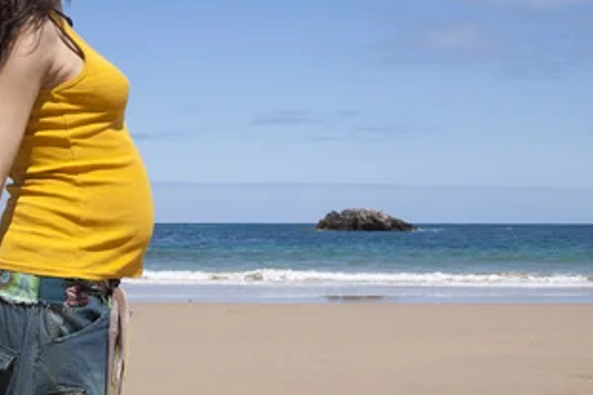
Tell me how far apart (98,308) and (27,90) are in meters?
0.44

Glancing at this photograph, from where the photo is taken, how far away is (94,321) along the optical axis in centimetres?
195

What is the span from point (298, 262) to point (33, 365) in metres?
29.7

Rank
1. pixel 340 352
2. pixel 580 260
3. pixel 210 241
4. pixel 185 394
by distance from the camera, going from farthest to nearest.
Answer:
1. pixel 210 241
2. pixel 580 260
3. pixel 340 352
4. pixel 185 394

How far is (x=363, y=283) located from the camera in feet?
68.8

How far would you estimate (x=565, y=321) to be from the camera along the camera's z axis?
38.9 ft

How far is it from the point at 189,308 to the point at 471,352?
486cm

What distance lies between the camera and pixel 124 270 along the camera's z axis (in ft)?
6.66

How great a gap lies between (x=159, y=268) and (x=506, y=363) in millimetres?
18965

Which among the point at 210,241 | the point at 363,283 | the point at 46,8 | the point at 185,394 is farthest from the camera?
the point at 210,241

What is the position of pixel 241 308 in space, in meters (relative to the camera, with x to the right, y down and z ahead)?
(-0.72, 1.42, 13.15)

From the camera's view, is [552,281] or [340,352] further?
[552,281]

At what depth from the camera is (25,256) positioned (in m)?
1.88

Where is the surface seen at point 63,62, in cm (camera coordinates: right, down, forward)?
(-43, -25, 186)

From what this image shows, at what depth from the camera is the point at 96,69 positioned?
190cm

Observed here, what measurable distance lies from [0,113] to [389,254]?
33952 millimetres

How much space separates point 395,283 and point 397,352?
12212 mm

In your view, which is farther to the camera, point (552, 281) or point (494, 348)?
point (552, 281)

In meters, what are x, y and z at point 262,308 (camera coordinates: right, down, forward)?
(-0.45, 1.42, 13.22)

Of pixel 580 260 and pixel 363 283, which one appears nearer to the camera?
pixel 363 283

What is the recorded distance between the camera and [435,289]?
1924 centimetres

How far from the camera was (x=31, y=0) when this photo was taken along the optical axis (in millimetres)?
1860

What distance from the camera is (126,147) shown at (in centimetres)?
202
